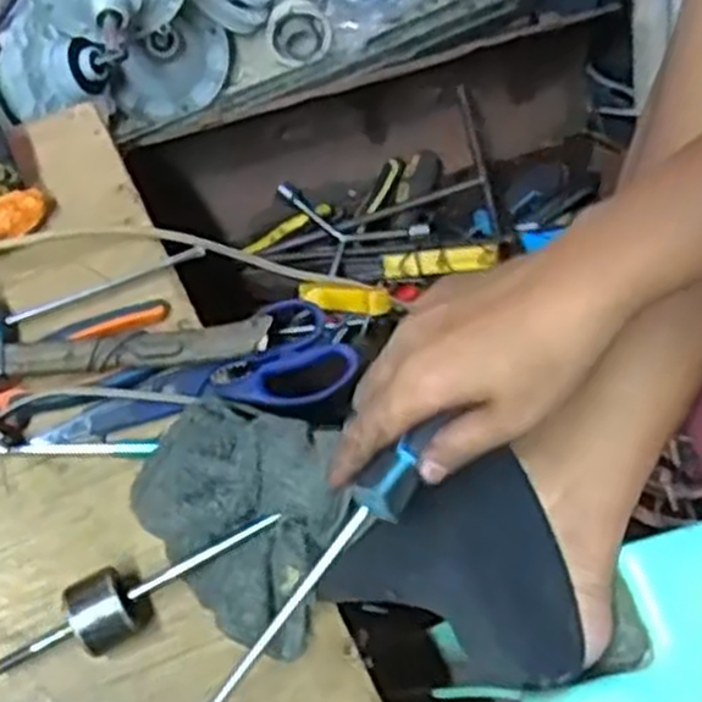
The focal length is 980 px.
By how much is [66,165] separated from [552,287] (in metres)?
0.407

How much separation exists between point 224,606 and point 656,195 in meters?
0.309

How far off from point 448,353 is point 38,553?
30.1 centimetres

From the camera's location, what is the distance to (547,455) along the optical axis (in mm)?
509

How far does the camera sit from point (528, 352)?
40.8cm

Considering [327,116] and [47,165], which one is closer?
[47,165]

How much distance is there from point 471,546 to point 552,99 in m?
0.599

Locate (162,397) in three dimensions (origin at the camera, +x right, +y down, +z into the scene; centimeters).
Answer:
(-11.6, 2.9, 59.9)

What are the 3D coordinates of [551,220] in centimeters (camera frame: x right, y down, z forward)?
(19.6, -12.9, 98.8)

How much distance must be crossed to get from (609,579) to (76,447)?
1.034 feet

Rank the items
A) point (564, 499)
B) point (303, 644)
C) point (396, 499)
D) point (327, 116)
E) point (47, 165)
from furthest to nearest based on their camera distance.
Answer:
point (327, 116)
point (47, 165)
point (303, 644)
point (564, 499)
point (396, 499)

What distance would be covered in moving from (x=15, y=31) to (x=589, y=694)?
62.1cm

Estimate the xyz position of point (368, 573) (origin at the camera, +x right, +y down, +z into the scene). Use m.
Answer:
(0.009, 0.120, 0.538)

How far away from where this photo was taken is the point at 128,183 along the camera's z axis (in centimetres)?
67.8

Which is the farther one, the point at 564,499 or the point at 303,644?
the point at 303,644

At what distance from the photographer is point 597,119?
98.3 cm

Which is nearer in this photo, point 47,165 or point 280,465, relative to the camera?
point 280,465

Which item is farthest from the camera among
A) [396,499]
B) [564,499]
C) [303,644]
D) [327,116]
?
[327,116]

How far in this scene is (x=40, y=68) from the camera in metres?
0.769

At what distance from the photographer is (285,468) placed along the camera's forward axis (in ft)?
1.739

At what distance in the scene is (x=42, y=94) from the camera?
77.0cm

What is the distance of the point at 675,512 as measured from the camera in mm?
940

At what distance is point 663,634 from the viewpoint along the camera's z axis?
1.640 feet
